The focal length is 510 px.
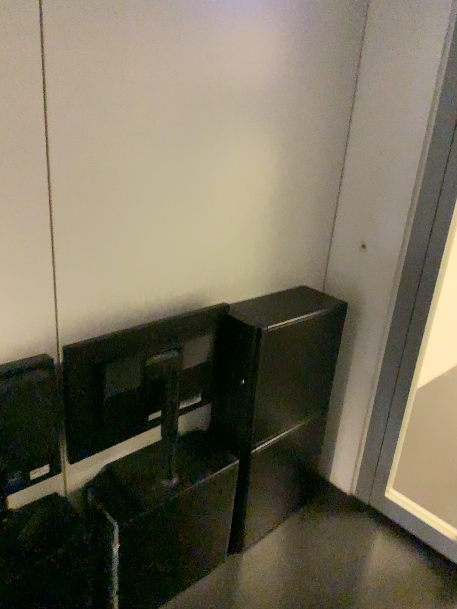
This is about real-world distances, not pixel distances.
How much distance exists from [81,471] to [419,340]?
1254 mm

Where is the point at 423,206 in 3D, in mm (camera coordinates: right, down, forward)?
(665, -308, 1719)

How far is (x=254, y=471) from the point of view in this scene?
182 centimetres

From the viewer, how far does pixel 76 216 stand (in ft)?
4.13

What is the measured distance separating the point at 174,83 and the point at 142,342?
2.32ft

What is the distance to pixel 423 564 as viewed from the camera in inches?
75.4

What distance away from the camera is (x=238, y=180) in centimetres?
158

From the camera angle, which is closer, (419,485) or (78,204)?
(78,204)

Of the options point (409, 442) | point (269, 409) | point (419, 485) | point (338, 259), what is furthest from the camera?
point (409, 442)

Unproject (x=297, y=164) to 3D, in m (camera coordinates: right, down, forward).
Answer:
(0.24, -0.46, 1.74)

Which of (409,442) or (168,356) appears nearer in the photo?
(168,356)

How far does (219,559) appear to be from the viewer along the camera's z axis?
1868 millimetres

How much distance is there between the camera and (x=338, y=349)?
209 centimetres

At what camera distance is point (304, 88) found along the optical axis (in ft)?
5.40

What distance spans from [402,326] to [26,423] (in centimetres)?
135

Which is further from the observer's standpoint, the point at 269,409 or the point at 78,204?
the point at 269,409

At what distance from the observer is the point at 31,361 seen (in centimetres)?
129

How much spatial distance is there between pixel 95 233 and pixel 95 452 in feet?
2.36

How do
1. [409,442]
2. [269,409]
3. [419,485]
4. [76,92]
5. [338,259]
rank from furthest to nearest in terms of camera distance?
1. [409,442]
2. [419,485]
3. [338,259]
4. [269,409]
5. [76,92]

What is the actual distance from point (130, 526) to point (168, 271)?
0.78 metres

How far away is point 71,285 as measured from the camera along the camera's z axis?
4.31 feet

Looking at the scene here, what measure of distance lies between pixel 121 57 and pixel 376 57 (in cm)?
97

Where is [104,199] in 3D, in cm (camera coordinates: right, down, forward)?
(-31, -25, 130)
